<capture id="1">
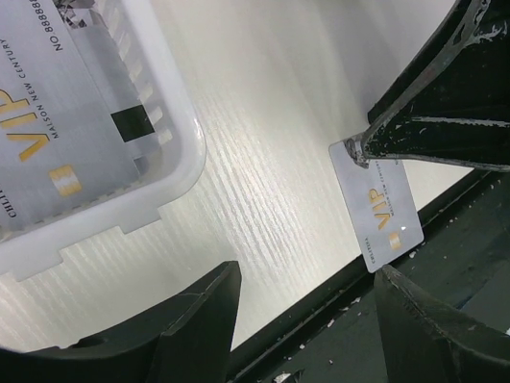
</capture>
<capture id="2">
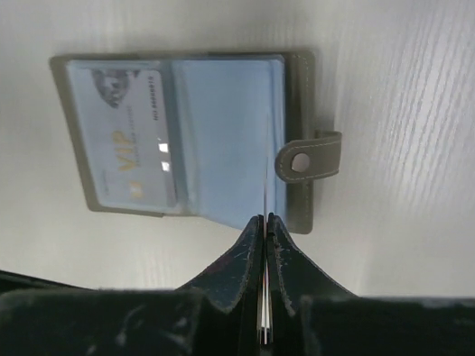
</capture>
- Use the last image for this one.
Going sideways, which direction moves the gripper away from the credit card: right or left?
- Right.
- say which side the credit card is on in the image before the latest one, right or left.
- Right.
